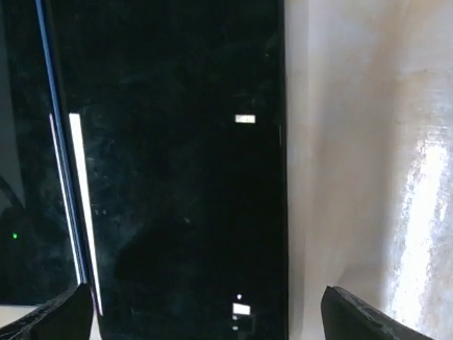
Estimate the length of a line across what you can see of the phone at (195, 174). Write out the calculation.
Actual size: about 7.0 cm
Opposite edges: (77, 177), (285, 172)
Size in pixels = sqrt((285 - 77)^2 + (177 - 172)^2) = 208 px
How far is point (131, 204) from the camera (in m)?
0.15
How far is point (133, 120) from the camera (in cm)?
14.5
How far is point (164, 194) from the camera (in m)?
0.15
